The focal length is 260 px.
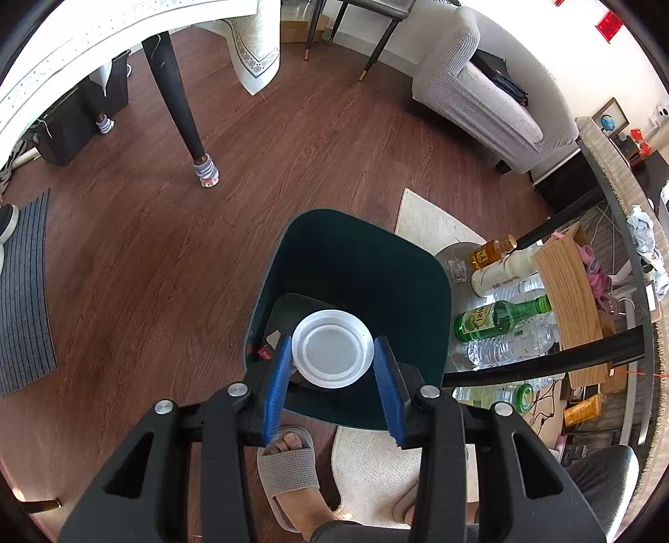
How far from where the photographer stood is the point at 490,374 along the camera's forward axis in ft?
0.99

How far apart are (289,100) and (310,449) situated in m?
1.03

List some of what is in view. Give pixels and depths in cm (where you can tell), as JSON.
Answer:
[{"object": "open dark green trash bin", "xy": [422, 288], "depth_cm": 34.5}, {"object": "cardboard box", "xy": [569, 288]}, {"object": "round white plastic lid", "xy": [333, 349], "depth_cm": 12.9}]

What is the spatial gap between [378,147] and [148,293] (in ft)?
2.64

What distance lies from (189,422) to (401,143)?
99.4 cm

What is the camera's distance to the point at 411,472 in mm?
464

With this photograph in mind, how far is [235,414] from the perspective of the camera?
0.07m

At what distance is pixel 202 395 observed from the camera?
41.2 centimetres

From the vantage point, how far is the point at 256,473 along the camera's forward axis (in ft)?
1.27

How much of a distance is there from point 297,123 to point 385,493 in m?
1.07

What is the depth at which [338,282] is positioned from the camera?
1.525 feet

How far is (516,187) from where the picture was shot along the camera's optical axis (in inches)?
42.99

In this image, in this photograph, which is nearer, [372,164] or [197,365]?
[197,365]

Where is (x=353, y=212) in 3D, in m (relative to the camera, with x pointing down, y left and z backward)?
(-0.167, -0.056, -0.656)

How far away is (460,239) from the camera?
29.67 inches

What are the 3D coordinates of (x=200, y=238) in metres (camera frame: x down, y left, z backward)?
(-0.085, 0.291, -0.512)

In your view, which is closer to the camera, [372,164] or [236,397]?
[236,397]

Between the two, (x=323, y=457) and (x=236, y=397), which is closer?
(x=236, y=397)
